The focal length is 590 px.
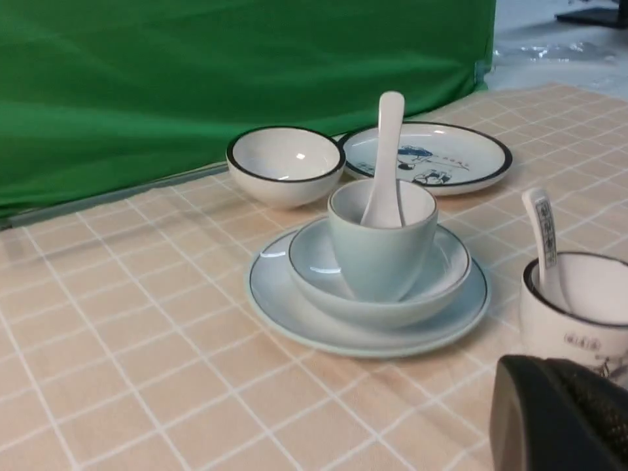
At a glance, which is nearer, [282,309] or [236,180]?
[282,309]

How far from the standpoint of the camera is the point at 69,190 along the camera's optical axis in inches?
23.22

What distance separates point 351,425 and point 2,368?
0.23 meters

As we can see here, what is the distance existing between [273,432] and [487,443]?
119mm

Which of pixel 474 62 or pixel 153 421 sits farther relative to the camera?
pixel 474 62

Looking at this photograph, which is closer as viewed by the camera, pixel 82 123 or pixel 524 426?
pixel 524 426

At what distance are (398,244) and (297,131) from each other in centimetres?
26.8

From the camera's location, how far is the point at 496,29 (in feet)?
4.29

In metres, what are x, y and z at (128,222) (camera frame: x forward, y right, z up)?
(0.551, -0.172, 0.012)

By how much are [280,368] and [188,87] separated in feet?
1.20

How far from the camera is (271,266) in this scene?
0.46 meters

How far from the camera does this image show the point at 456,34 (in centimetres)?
81.3

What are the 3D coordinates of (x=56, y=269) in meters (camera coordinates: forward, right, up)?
(0.483, -0.209, -0.028)

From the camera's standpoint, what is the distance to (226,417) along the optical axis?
34.6cm

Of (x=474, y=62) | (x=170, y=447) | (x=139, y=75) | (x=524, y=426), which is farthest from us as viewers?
(x=474, y=62)

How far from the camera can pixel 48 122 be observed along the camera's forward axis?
0.56m

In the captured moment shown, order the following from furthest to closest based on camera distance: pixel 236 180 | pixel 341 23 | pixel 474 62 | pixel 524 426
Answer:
pixel 474 62 → pixel 341 23 → pixel 236 180 → pixel 524 426

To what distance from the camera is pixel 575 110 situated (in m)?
0.83

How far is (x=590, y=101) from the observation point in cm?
85.9

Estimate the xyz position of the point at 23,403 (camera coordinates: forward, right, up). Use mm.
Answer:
(356, -174, -101)

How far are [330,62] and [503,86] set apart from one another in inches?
13.62

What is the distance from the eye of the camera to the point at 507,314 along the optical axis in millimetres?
428

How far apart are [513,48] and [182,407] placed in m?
1.02
